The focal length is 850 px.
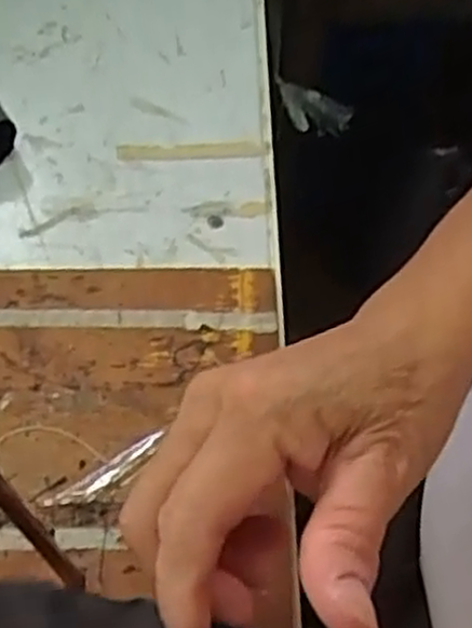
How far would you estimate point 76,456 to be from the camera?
363 mm

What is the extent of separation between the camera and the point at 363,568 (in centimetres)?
20.5

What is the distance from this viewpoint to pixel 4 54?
49.1cm

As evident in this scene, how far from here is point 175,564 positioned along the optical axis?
8.50 inches

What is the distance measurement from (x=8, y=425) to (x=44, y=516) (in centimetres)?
4.6

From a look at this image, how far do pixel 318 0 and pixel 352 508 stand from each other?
0.428 metres

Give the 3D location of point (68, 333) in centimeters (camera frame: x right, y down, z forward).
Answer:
(-7.8, 1.1, 39.3)

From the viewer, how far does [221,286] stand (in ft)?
1.349

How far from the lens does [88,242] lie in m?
0.434

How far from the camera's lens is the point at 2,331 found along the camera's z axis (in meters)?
0.393

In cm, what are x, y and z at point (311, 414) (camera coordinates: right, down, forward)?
(2.0, 2.7, 22.1)

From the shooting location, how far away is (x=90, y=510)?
13.81 inches

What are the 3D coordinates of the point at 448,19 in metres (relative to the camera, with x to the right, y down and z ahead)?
(0.139, -0.189, 0.608)

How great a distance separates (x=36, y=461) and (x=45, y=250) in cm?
11.7

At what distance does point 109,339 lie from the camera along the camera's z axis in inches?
15.49

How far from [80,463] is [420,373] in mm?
176

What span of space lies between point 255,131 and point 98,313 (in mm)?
140
